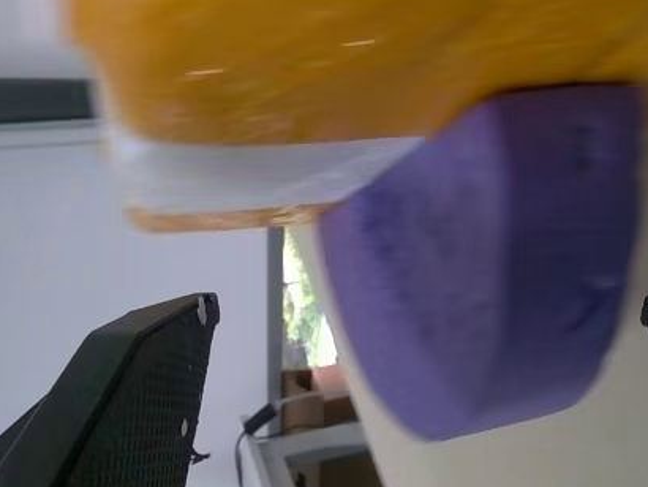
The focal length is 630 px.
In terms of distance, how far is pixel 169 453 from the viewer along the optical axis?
0.08 meters

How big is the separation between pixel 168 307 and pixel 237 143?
0.083ft

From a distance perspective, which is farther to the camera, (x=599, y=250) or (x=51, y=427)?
(x=599, y=250)

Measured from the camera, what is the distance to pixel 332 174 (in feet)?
0.36

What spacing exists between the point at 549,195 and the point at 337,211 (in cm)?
6.5

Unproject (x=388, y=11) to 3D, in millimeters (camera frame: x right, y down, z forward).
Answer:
(6, -22, 60)

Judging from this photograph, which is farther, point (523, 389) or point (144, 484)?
point (523, 389)

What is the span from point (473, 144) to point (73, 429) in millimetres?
58

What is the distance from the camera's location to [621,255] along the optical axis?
3.47 inches

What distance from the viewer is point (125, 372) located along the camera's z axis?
0.233 ft

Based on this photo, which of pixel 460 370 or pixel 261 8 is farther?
pixel 460 370

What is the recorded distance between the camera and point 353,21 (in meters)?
0.06

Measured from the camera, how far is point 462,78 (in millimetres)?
73

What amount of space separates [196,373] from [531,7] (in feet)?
0.22

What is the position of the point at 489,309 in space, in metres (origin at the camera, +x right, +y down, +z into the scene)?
(0.024, 0.010, 0.088)

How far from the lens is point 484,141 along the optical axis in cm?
8.0

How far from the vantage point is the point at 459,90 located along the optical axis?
0.250ft

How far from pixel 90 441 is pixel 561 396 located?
7.3cm

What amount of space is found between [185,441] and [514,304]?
5.0 centimetres

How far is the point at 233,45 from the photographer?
6.2 centimetres

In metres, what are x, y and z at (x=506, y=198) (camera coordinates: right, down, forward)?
(0.024, -0.006, 0.079)
